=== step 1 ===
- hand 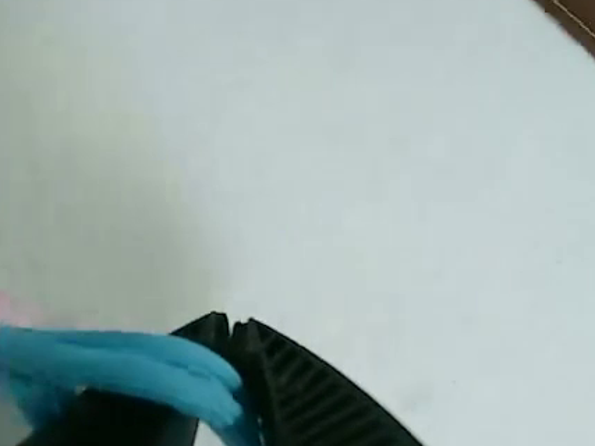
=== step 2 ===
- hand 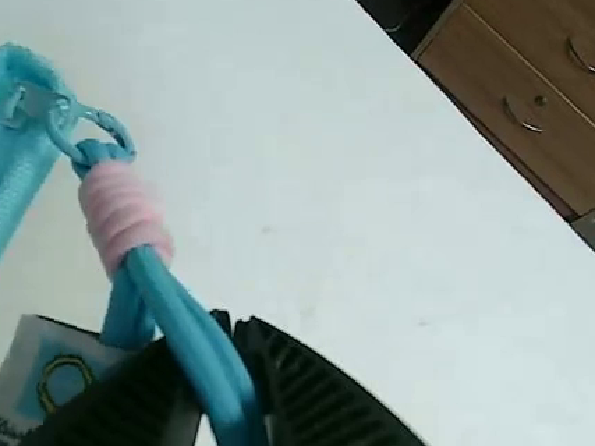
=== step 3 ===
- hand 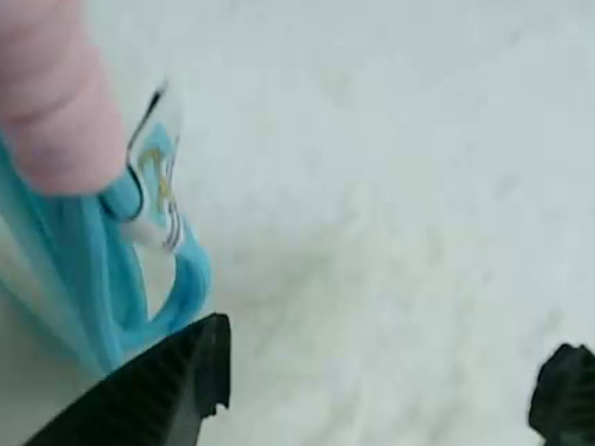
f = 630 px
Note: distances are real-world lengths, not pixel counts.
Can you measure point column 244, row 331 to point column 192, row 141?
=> 77 mm.
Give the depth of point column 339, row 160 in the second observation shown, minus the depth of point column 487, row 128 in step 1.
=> 218 mm.
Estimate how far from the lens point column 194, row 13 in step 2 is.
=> 452 mm.
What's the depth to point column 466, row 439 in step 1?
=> 178 mm.
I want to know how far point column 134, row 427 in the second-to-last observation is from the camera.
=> 98 mm.
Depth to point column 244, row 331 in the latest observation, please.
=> 211 mm.
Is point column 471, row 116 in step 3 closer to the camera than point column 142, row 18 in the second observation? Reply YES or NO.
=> YES.
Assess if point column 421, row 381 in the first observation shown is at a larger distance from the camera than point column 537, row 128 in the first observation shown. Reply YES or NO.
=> NO.
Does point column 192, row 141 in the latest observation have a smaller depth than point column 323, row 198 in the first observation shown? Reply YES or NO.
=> NO.
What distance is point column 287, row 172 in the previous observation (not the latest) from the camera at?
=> 420 mm.
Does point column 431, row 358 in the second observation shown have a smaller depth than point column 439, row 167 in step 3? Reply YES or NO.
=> NO.
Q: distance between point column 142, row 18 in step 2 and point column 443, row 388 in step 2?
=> 316 mm.
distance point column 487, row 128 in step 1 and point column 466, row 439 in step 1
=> 103 mm.
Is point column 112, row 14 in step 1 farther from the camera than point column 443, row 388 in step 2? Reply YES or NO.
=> NO.
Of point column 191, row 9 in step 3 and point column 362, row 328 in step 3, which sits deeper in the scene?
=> Point column 191, row 9 in step 3.
